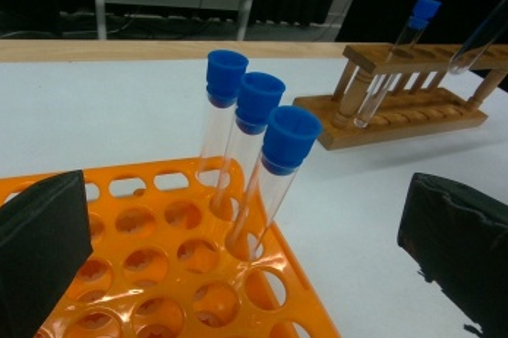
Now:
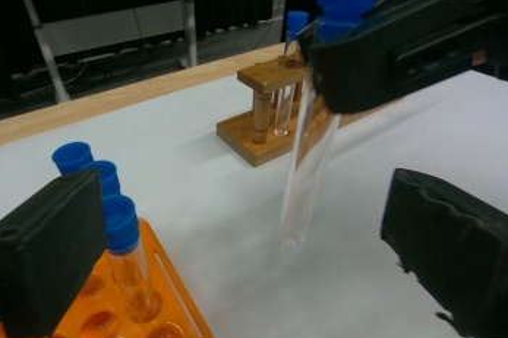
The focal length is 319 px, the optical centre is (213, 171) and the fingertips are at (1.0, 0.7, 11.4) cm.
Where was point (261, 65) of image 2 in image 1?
[369, 46]
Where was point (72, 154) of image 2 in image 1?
[231, 59]
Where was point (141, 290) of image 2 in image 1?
[244, 228]
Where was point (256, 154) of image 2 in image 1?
[334, 137]
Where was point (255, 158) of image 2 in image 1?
[332, 141]
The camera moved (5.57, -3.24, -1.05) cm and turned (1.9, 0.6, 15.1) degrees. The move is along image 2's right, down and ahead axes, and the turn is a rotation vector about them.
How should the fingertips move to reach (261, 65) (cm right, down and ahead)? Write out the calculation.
In image 1: (369, 46)
Lens distortion: small
Corrected for the turn = (369, 46) rotated by (-1.9, -0.6, -15.1) degrees = (327, 23)
Parallax in x = 327 - 261 = 66 px
Pixels from centre = 327 - 213 = 114 px
Depth = (focal length * move right - pixels from centre * move ahead) / parallax = (319 * 5.57 - 114 * (-1.05)) / 66 = (1776.83 - (-119.7)) / 66 = 1896.53 / 66 = 28.7 cm
Right of the camera = (x - centre x) * depth / focal length = (261 - 213) * 28.7 / 319 = 4.3 cm
Down from the camera = (y - centre y) * depth / focal length = (65 - 171) * 28.7 / 319 = -9.5 cm
Offset = (right, down, depth) - fingertips = (4.3, -9.5, 28.7) - (1.0, 0.7, 11.4) = (3.3, -10.2, 17.3) cm
Between the fingers? no
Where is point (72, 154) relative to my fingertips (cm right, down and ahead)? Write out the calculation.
In image 1: (231, 59)
Lens distortion: small
Corrected for the turn = (231, 59) rotated by (-1.9, -0.6, -15.1) degrees = (199, 70)
Parallax in x = 199 - 72 = 127 px
Pixels from centre = 199 - 213 = -14 px
Depth = (focal length * move right - pixels from centre * move ahead) / parallax = (319 * 5.57 - (-14) * (-1.05)) / 127 = (1776.83 - 14.7) / 127 = 1762.13 / 127 = 13.9 cm
Right of the camera = (x - centre x) * depth / focal length = (72 - 213) * 13.9 / 319 = -6.1 cm
Down from the camera = (y - centre y) * depth / focal length = (154 - 171) * 13.9 / 319 = -0.7 cm
Offset = (right, down, depth) - fingertips = (-6.1, -0.7, 13.9) - (1.0, 0.7, 11.4) = (-7.1, -1.4, 2.5) cm
Between the fingers? no
